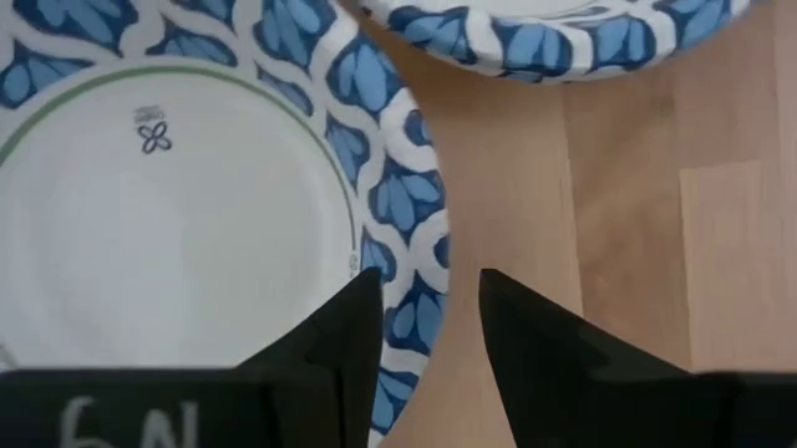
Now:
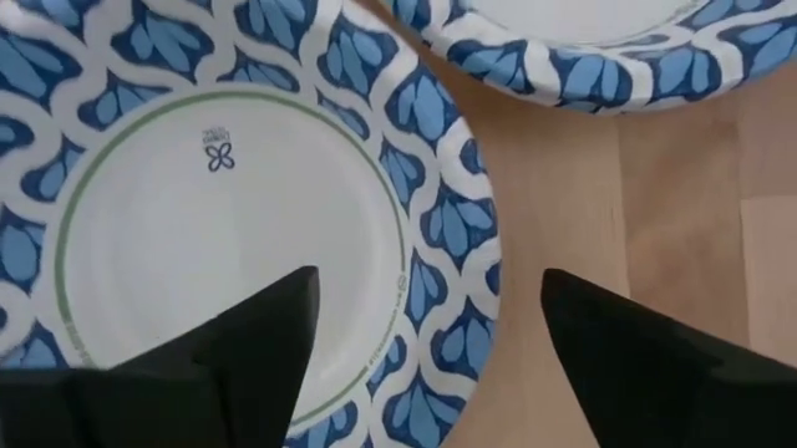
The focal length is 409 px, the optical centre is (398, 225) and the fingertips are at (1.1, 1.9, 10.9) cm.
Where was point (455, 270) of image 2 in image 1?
[403, 245]
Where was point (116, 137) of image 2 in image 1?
[32, 116]
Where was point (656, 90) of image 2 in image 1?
[596, 58]
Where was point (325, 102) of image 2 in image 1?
[265, 76]
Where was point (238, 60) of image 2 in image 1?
[167, 30]
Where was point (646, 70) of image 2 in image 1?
[586, 38]
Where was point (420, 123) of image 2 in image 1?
[362, 94]
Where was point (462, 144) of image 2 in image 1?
[406, 115]
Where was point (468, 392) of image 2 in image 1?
[420, 368]
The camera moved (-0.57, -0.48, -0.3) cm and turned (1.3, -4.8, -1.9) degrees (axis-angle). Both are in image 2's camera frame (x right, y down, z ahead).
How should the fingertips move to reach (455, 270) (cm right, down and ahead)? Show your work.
In image 1: (403, 245)
Lens distortion: small
Without the rotation = (403, 245) rotated by (-1.3, 4.8, 1.9) degrees = (437, 255)
Parallax in x = 437 - 455 = -18 px
Pixels from centre = 437 - 398 = 39 px
Depth = (focal length * move right - pixels from centre * move ahead) / parallax = (409 * (-0.57) - 39 * (-0.3)) / (-18) = (-233.13 - (-11.7)) / (-18) = -221.43 / (-18) = 12.3 cm
Right of the camera = (x - centre x) * depth / focal length = (455 - 398) * 12.3 / 409 = 1.7 cm
Down from the camera = (y - centre y) * depth / focal length = (270 - 225) * 12.3 / 409 = 1.4 cm
From the fingertips = (right, down, depth) - fingertips = (1.7, 1.4, 12.3) - (1.1, 1.9, 10.9) = (0.6, -0.5, 1.4) cm
Would closing now pinch that exact spot? maybe
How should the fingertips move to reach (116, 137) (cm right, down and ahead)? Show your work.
In image 1: (32, 116)
Lens distortion: small
Without the rotation = (32, 116) rotated by (-1.3, 4.8, 1.9) degrees = (95, 122)
Parallax in x = 95 - 116 = -21 px
Pixels from centre = 95 - 398 = -303 px
Depth = (focal length * move right - pixels from centre * move ahead) / parallax = (409 * (-0.57) - (-303) * (-0.3)) / (-21) = (-233.13 - 90.9) / (-21) = -324.03 / (-21) = 15.4 cm
Right of the camera ≈ -10.8 cm
Down from the camera ≈ -3.4 cm
From the fingertips = (right, down, depth) - fingertips = (-10.8, -3.4, 15.4) - (1.1, 1.9, 10.9) = (-11.9, -5.3, 4.5) cm
Would closing now pinch that exact spot? no
